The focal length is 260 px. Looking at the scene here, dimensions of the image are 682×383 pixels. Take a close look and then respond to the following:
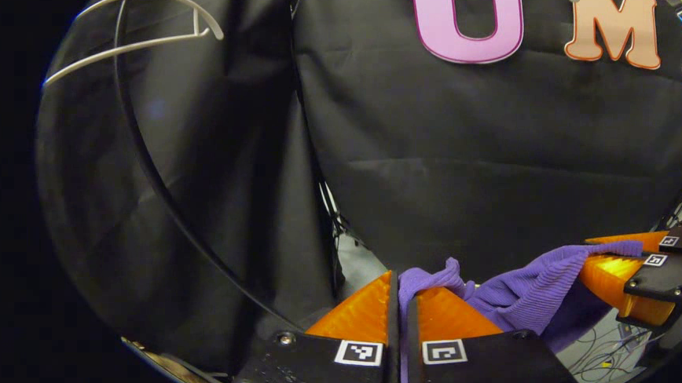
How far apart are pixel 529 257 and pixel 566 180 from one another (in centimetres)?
34.7

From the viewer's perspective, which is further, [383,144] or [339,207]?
[339,207]

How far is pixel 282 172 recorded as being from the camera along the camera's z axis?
66.9 centimetres

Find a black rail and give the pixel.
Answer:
[149, 169]

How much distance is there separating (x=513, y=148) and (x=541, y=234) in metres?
0.347

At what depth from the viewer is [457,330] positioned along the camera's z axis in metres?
0.082

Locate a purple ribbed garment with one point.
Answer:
(529, 279)

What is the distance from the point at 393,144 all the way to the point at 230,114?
40.2cm

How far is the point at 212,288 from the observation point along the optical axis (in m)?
0.532

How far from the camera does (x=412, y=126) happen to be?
1.867ft

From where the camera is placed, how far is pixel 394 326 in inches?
3.66

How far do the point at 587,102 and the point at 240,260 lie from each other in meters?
0.950

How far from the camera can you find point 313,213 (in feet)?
2.438

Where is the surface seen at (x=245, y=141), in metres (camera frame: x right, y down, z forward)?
(-0.223, -0.119, 0.539)

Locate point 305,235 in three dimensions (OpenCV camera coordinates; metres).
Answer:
(-0.110, 0.148, 0.741)

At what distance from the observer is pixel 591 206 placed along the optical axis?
1.444 feet

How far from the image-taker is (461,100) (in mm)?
482

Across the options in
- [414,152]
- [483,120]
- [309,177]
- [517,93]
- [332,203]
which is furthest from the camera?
[332,203]

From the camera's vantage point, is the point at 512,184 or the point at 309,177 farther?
the point at 309,177
